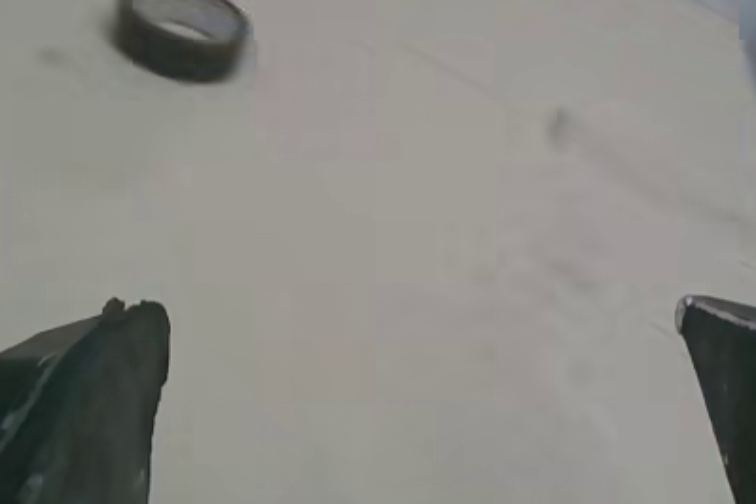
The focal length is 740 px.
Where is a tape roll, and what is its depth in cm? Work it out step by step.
Pixel: (182, 25)
Edges: (116, 12), (246, 49)
Apparent size = √((246 − 116)² + (49 − 12)²) = 135 px
Physical size ≈ 5.1 cm
Distance from the camera = focal length × physical size ÷ apparent size = 740 × 5.1 ÷ 135 = 28.0 cm
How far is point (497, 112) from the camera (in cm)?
36.5
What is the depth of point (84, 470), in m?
0.070
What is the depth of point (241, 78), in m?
0.301
